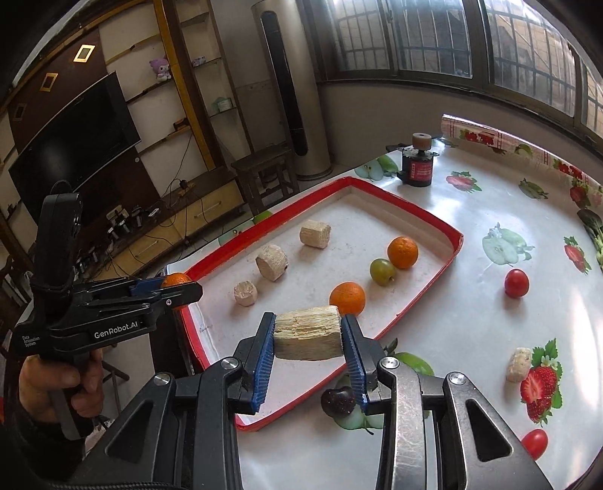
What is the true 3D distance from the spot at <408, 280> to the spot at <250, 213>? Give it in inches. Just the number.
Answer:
68.5
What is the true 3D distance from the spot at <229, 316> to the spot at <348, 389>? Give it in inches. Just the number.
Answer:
5.9
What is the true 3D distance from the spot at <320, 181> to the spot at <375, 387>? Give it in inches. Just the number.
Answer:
81.8
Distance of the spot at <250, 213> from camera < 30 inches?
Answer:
No.
